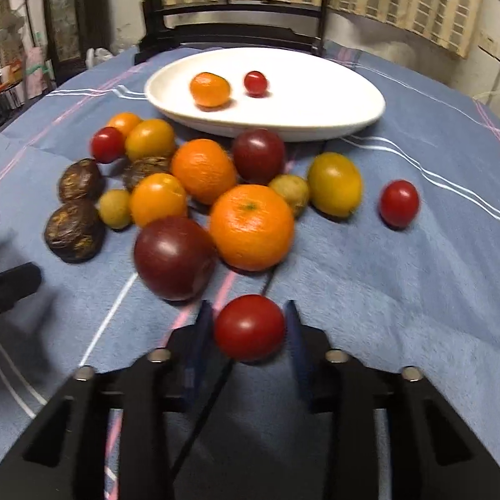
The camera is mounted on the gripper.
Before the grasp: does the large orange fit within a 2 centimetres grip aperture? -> no
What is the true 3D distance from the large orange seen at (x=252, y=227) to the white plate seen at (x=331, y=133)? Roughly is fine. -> approx 12 centimetres
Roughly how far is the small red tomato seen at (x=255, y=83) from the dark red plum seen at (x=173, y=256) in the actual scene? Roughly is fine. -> Approximately 22 centimetres.
